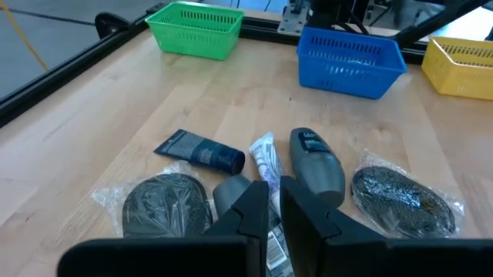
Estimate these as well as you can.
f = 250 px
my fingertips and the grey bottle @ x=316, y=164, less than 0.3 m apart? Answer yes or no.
Yes
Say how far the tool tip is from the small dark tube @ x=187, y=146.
Close to 18 cm.
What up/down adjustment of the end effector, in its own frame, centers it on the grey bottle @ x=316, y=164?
You'd move 4 cm down.
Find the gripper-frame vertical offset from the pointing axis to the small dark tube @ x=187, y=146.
It's 4 cm down in the gripper's frame.
